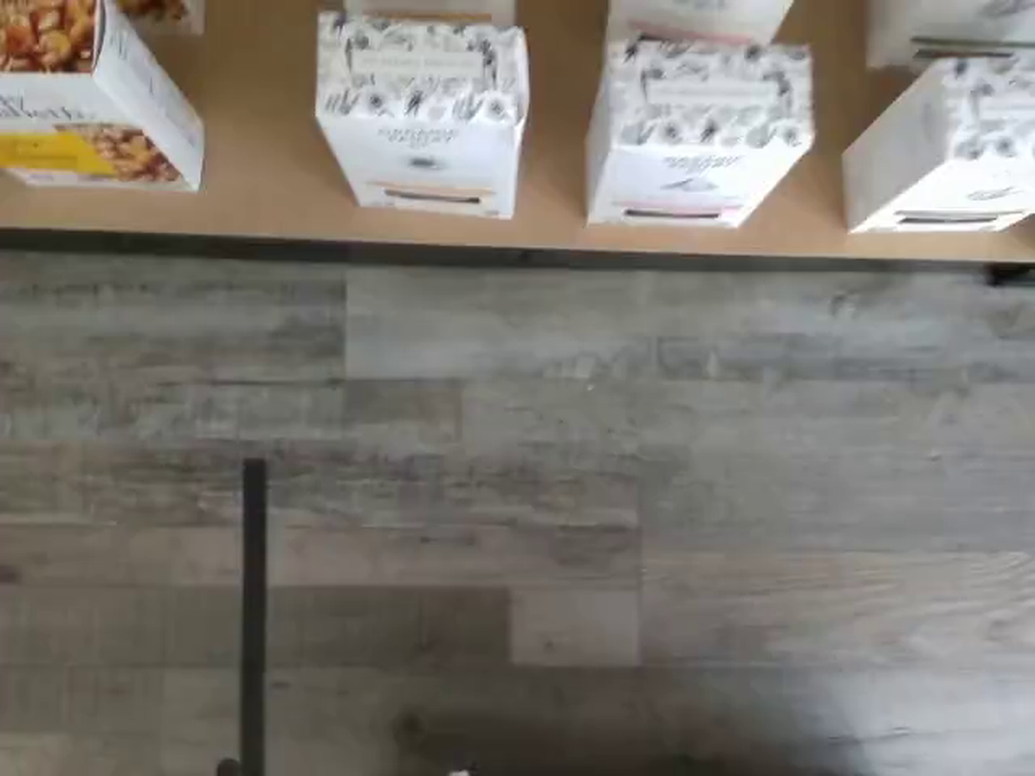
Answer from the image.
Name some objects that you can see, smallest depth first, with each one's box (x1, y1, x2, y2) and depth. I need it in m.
yellow and white box: [315, 13, 529, 218]; 0.576 m
yellow and white box: [587, 42, 815, 228]; 0.582 m
yellow and white box: [0, 0, 204, 191]; 0.587 m
yellow and white box: [844, 55, 1035, 233]; 0.588 m

